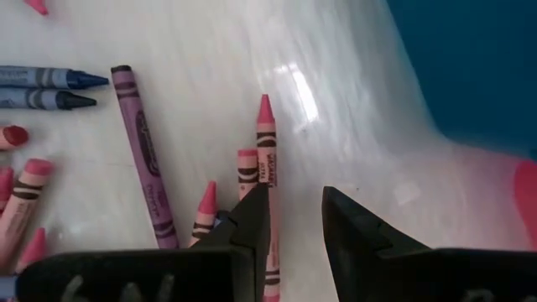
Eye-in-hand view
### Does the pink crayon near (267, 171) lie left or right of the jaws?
left

